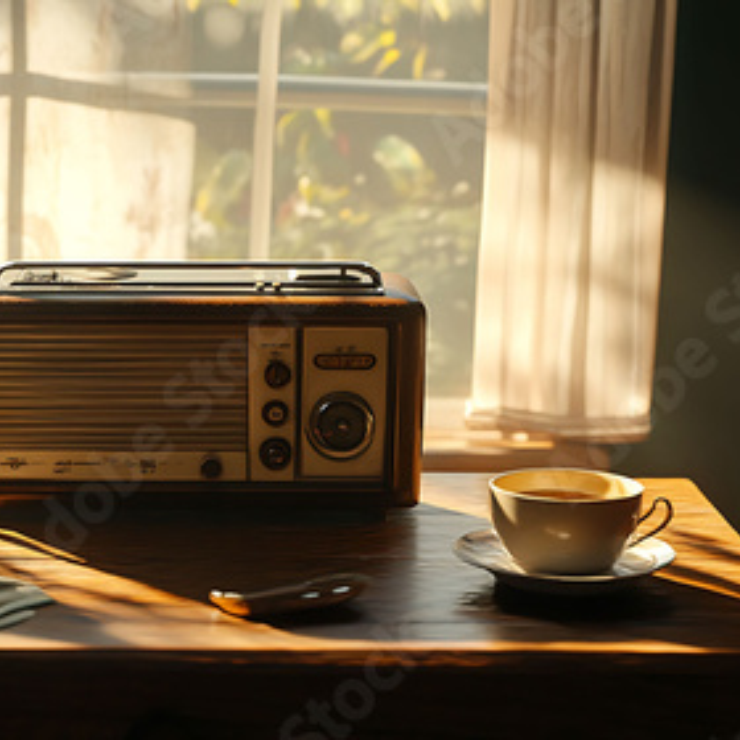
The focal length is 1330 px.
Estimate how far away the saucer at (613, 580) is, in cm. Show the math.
Endpoints: (454, 551), (672, 564)
Actual span ~ 17.8 cm
Apparent span = sqrt((672 - 454)**2 + (564 - 551)**2) = 218 px
Depth = focal length * actual span / apparent span = 1330 * 17.8 / 218 = 108.6 cm
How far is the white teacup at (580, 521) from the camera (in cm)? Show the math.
Endpoints: (489, 517), (673, 516)
Actual span ~ 14.6 cm
Apparent span = sqrt((673 - 489)**2 + (517 - 516)**2) = 184 px
Depth = focal length * actual span / apparent span = 1330 * 14.6 / 184 = 105.5 cm
